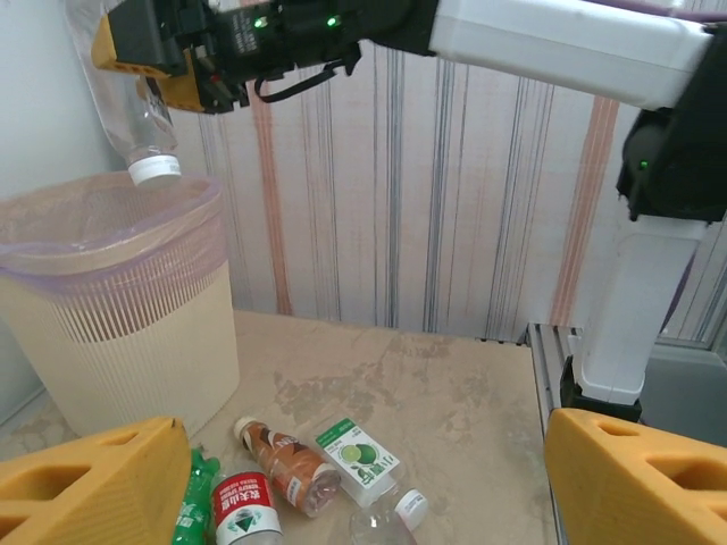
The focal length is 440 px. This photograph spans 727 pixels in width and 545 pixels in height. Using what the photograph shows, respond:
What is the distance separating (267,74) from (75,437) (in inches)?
21.22

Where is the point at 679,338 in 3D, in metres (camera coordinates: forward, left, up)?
(0.741, -0.543, -0.117)

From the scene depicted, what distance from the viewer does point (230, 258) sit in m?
0.89

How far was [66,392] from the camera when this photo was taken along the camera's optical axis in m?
0.52

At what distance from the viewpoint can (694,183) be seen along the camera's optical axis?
1.037 feet

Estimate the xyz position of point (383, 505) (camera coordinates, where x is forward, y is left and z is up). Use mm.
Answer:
(459, -26, -246)

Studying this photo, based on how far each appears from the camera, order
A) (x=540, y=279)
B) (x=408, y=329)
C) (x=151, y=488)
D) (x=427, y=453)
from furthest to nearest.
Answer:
(x=408, y=329)
(x=540, y=279)
(x=427, y=453)
(x=151, y=488)

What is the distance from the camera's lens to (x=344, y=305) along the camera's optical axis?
88.0 centimetres

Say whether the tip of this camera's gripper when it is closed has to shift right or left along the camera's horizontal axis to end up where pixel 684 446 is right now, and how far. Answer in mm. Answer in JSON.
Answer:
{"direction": "right", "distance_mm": 52}

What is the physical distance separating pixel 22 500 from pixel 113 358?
45.8 centimetres

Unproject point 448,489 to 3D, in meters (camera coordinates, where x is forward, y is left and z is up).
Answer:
(0.512, -0.104, -0.256)

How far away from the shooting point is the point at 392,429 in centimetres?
59.2

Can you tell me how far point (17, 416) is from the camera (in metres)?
0.63

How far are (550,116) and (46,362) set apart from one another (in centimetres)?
72.7

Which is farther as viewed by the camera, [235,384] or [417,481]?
[235,384]

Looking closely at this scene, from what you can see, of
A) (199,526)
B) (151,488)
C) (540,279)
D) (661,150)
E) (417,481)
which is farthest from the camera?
(540,279)

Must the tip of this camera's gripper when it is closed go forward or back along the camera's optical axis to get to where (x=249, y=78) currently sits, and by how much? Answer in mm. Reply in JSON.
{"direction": "forward", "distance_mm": 287}

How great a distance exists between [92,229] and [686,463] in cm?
70.8

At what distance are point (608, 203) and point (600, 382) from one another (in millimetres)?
353

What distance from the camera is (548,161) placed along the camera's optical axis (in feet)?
2.19

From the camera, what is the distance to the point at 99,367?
46.7cm

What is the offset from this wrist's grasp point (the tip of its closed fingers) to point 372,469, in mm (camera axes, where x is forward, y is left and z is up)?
(396, -14, -188)

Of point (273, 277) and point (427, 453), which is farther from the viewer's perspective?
point (273, 277)

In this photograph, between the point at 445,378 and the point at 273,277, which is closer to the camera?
the point at 445,378

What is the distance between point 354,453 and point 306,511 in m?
0.08

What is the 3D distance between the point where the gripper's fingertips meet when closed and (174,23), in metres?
0.35

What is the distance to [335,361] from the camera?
716 millimetres
